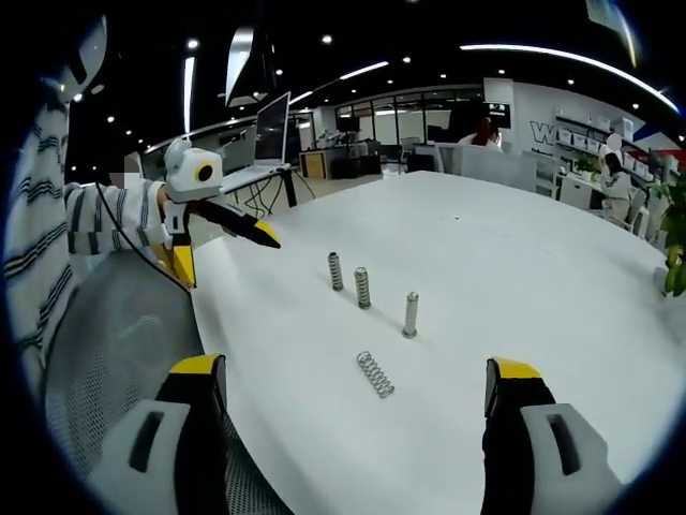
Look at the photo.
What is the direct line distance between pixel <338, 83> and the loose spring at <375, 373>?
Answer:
646.7 centimeters
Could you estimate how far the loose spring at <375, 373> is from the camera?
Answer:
20.9 centimeters
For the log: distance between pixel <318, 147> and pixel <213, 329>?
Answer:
545.5 centimeters
